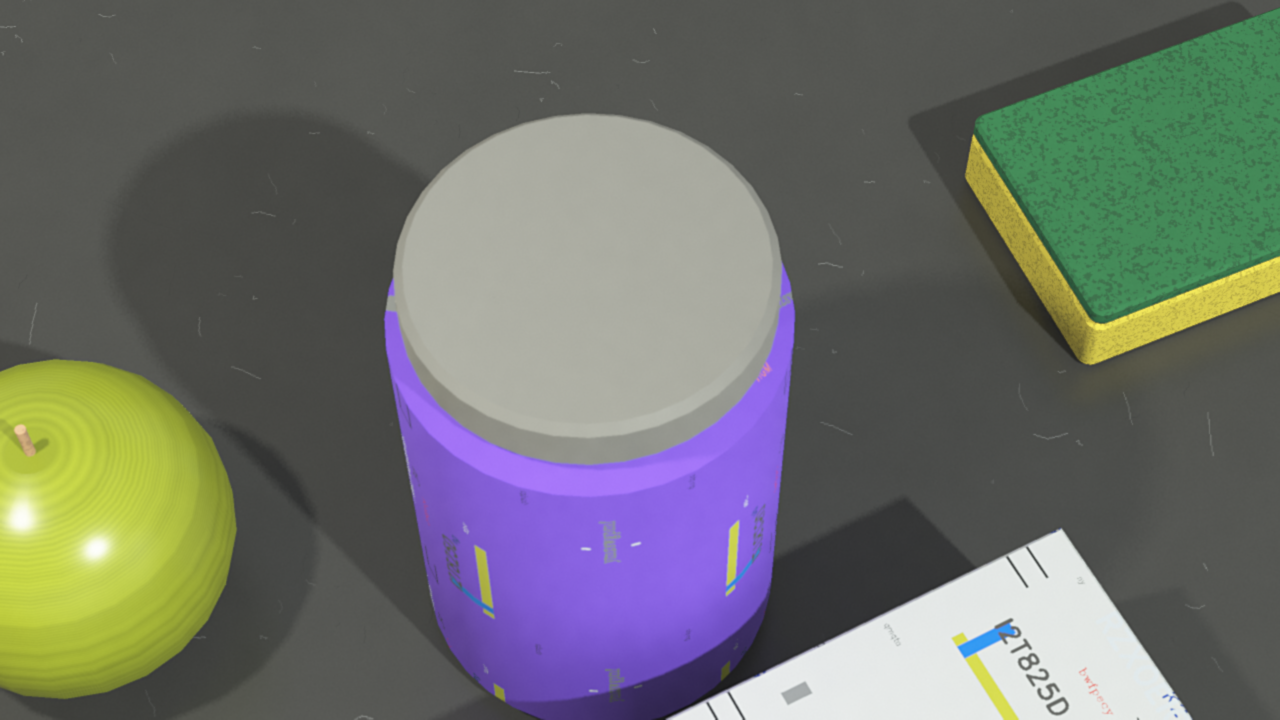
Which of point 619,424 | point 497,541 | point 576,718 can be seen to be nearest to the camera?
point 619,424

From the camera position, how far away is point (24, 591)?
543mm

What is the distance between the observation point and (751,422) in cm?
49.4

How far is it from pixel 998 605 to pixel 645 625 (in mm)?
82

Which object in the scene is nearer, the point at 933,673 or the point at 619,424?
the point at 619,424

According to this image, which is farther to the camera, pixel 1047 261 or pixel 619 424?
pixel 1047 261

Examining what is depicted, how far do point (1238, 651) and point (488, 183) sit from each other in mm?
236

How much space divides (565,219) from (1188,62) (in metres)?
0.245

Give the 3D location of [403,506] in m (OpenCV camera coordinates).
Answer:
(-0.062, 0.038, 0.627)

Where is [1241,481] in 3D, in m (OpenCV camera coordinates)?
(0.157, 0.032, 0.629)

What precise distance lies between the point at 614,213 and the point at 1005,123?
0.634 ft

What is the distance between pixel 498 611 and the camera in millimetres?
545

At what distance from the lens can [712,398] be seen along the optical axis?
1.565ft

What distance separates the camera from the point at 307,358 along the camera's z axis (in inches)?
25.61

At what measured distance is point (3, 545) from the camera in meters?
0.542

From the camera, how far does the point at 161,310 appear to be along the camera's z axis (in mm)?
659

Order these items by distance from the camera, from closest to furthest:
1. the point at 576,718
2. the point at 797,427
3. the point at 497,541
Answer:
the point at 497,541 < the point at 576,718 < the point at 797,427

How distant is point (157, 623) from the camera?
1.835 ft

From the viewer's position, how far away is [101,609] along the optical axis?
548 millimetres

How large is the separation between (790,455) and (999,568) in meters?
0.091

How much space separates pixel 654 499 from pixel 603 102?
0.749ft

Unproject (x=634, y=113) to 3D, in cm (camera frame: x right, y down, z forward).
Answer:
(-0.2, -7.1, 69.3)
